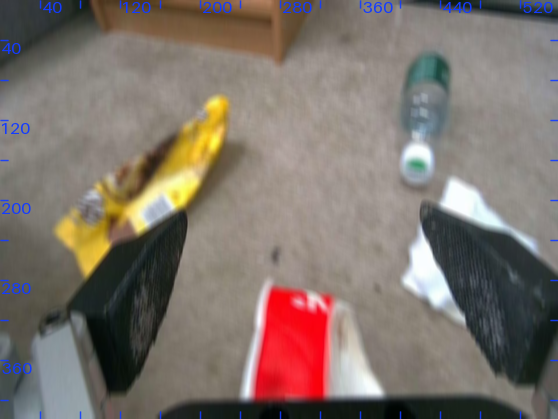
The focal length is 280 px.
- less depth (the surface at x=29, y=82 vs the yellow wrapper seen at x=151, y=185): The yellow wrapper seen at x=151, y=185
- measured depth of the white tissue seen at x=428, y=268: 25.3 cm
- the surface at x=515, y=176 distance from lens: 32.5 cm
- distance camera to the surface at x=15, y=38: 49.8 cm
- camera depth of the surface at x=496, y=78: 43.4 cm
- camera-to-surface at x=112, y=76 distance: 46.9 cm
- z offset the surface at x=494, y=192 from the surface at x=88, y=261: 4.9 cm
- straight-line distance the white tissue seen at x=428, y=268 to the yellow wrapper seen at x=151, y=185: 28.3 cm
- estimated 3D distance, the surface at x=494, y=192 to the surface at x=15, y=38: 76.6 cm
